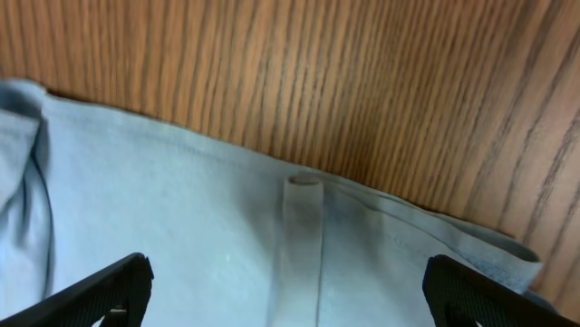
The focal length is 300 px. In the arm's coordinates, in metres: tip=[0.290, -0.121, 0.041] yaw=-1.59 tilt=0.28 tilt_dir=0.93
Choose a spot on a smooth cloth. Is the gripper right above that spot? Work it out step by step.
Smooth cloth: at (281, 246)
Spot straight below the gripper: (311, 208)
Gap right in the picture: about -0.015 m
Gap up in the picture: about -0.023 m
Picture right, in the arm's axes = (cos(yaw), sin(yaw)) = (cos(-1.59), sin(-1.59)) = (-0.019, -1.000)
Picture up, in the arm's axes = (-sin(yaw), cos(yaw)) = (1.000, -0.019)
Move = gap right * picture right + gap up * picture up = -0.015 * (-0.019, -1.000) + (-0.023) * (1.000, -0.019) = (-0.023, 0.015) m
Target = tip + move = (0.290, -0.121) + (-0.023, 0.015) = (0.267, -0.106) m
Distance to move = sqrt((-0.023)^2 + 0.015^2) = 0.027 m
Lined up (within 0.02 m)? 0.027 >= 0.02, so no
